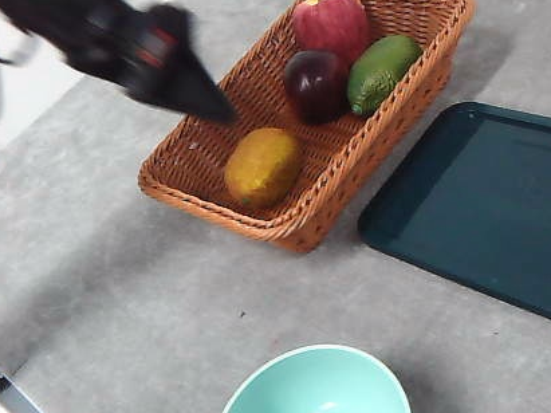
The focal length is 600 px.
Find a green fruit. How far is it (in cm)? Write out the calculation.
Location: (380, 67)
Edges: (350, 104), (407, 38)
Apparent size = √((407 − 350)² + (104 − 38)²) = 87 px
Physical size ≈ 7.2 cm
Distance = focal length × physical size / apparent size = 600 × 7.2 / 87 = 49.7 cm
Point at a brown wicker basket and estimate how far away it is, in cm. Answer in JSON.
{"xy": [184, 170], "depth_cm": 54.0}
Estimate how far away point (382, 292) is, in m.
0.445
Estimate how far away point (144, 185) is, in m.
0.510
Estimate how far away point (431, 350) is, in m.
0.406
